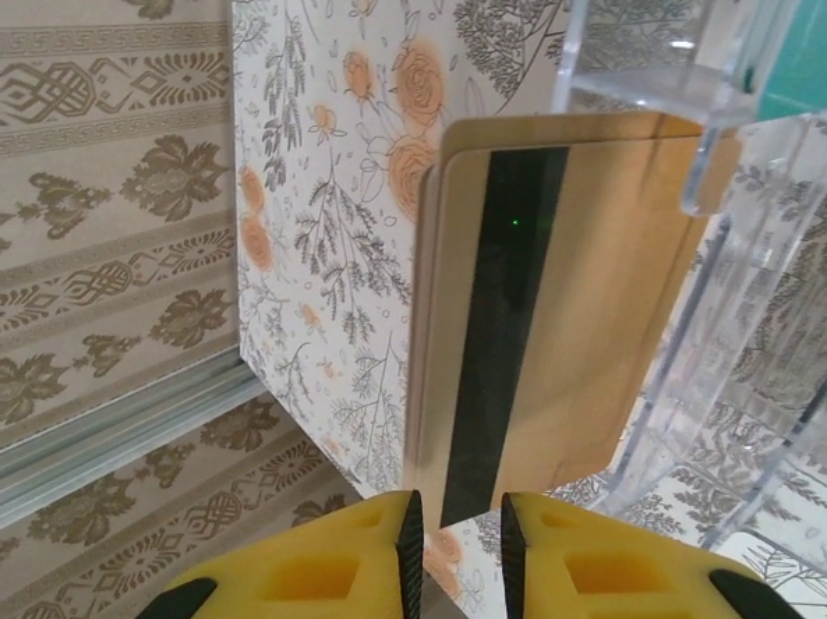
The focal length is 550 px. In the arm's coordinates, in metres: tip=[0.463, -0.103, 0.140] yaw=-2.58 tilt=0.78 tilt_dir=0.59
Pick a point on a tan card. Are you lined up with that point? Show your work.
Tan card: pixel (558, 303)
Going straight down, the gripper lands at: (575, 422)
Error right in the image ≈ 0.001 m
Error up in the image ≈ 0.033 m
Image right, in the arm's axes = (cos(yaw), sin(yaw)) = (cos(-2.58), sin(-2.58)) = (-0.846, -0.533)
Image up, in the arm's axes = (-sin(yaw), cos(yaw)) = (0.533, -0.846)
Move = error right * image right + error up * image up = 0.001 * (-0.846, -0.533) + 0.033 * (0.533, -0.846) = (0.017, -0.028) m
Target = tip + move = (0.463, -0.103) + (0.017, -0.028) = (0.480, -0.131) m
Length of the move = sqrt(0.017^2 + (-0.028)^2) = 0.033 m
Lined up (within 0.02 m)? 0.033 >= 0.02, so no
